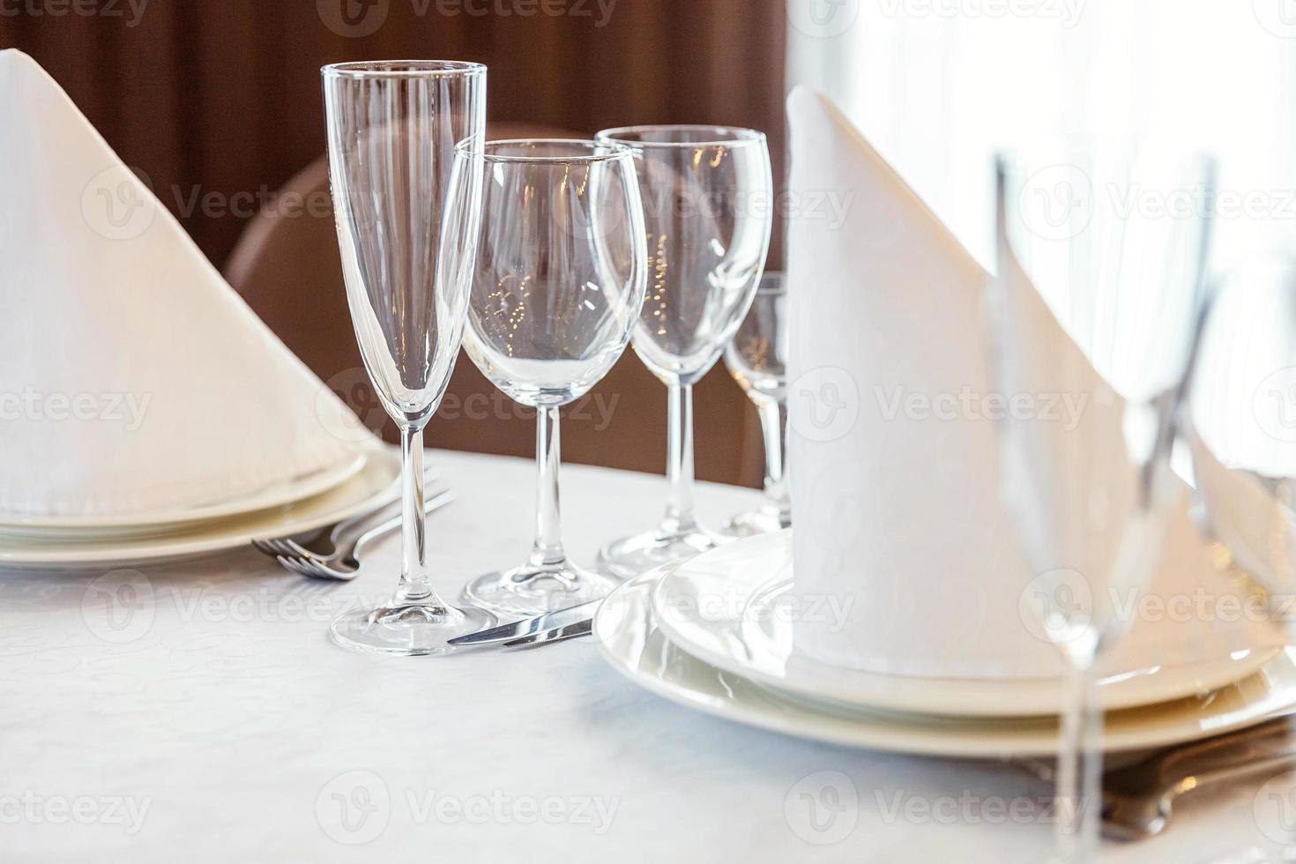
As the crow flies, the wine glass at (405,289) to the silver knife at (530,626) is 5.3 inches.
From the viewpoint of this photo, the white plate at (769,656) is 28.8 inches away.
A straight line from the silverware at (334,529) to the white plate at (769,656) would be 11.4 inches long.
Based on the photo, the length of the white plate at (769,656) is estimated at 7.8 inches.
